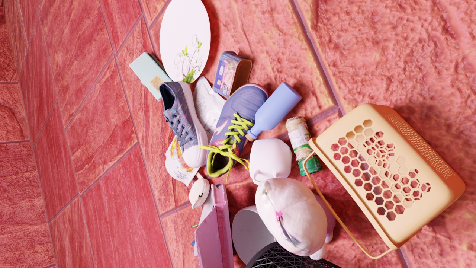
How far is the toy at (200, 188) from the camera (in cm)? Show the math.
Opposite edges: (204, 178), (192, 209)
Real size: about 8.8 cm
Size in the image = sqrt((204 - 192)^2 + (209 - 178)^2) = 33 px
Focal length: about 340 px
Distance = focal length * real size / size in the image = 340 * 8.8 / 33 = 90.7 cm
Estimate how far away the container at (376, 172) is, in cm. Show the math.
Opposite edges: (331, 125), (420, 230)
Real size: about 20.3 cm
Size in the image = sqrt((420 - 331)^2 + (230 - 125)^2) = 138 px
Distance = focal length * real size / size in the image = 340 * 20.3 / 138 = 50.0 cm
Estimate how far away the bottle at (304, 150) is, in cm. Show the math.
Opposite edges: (294, 116), (311, 173)
Real size: about 11.2 cm
Size in the image = sqrt((311 - 294)^2 + (173 - 116)^2) = 59 px
Distance = focal length * real size / size in the image = 340 * 11.2 / 59 = 64.5 cm
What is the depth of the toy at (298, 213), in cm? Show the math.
Opposite edges: (268, 179), (319, 259)
Real size: about 15.8 cm
Size in the image = sqrt((319 - 268)^2 + (259 - 179)^2) = 95 px
Distance = focal length * real size / size in the image = 340 * 15.8 / 95 = 56.5 cm
